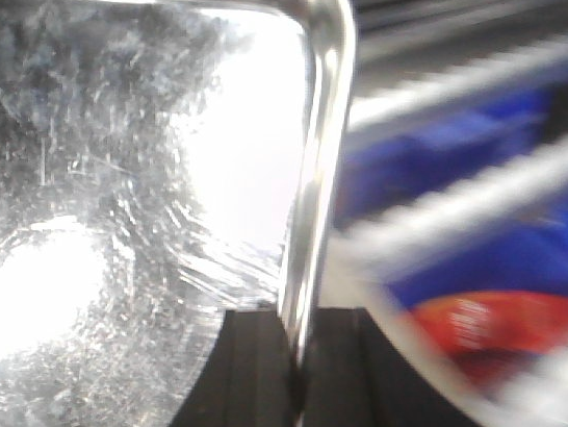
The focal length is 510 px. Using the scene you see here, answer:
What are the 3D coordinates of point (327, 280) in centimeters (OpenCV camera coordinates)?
(2.7, 4.2, 32.2)

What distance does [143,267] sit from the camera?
167mm

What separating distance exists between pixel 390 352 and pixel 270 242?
7.0 centimetres

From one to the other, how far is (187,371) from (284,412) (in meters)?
0.09

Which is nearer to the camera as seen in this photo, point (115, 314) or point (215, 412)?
point (215, 412)

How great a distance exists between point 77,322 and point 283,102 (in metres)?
0.10

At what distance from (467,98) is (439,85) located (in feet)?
0.11

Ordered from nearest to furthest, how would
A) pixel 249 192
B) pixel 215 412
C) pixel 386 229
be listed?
pixel 215 412 → pixel 249 192 → pixel 386 229

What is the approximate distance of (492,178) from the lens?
499 mm

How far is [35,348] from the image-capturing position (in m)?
0.17

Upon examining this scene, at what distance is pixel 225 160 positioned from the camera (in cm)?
16.4

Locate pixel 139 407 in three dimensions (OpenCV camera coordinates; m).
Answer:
(-0.046, 0.063, 0.169)

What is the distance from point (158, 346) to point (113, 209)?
0.05 metres

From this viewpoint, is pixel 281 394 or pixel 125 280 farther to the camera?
pixel 125 280

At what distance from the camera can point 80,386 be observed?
167mm

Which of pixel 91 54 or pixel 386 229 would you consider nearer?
pixel 91 54

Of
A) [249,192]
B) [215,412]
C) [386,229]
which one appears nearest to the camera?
[215,412]

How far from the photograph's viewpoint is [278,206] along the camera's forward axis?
0.16 metres

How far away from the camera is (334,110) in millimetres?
150

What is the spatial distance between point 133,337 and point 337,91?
0.10 metres

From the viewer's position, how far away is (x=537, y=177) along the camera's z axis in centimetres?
50.2

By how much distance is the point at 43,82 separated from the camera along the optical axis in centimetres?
16.6

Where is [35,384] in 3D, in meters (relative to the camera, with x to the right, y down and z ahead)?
(-0.079, 0.055, 0.167)
